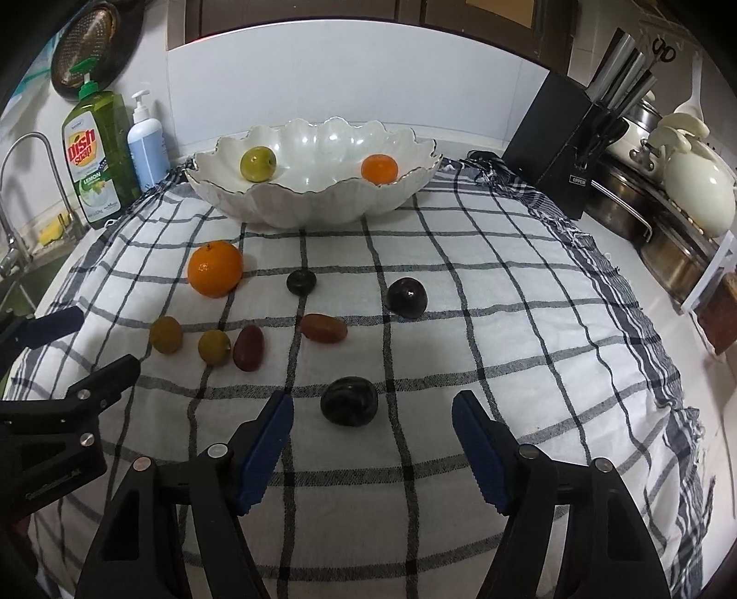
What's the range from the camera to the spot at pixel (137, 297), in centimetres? ~19.4 cm
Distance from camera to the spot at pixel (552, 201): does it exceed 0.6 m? No
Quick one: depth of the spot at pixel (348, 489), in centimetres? ~12.3 cm
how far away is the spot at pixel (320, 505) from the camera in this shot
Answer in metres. ~0.116 m
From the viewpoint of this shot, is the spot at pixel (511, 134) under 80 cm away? Yes
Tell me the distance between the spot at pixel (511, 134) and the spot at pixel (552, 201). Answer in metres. ~0.206 m
